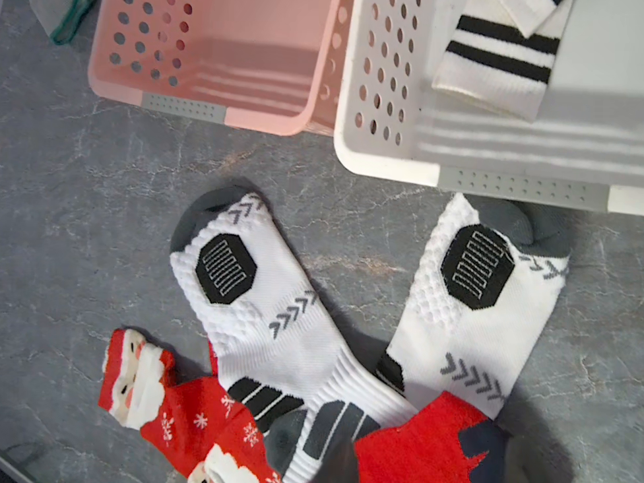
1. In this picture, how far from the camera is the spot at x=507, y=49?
Maybe 0.261 m.
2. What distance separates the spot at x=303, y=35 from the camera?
The spot at x=303, y=35 sits about 0.360 m away.
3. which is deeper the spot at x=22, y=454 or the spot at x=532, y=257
It would be the spot at x=22, y=454.
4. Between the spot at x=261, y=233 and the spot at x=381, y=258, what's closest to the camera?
The closer one is the spot at x=381, y=258.
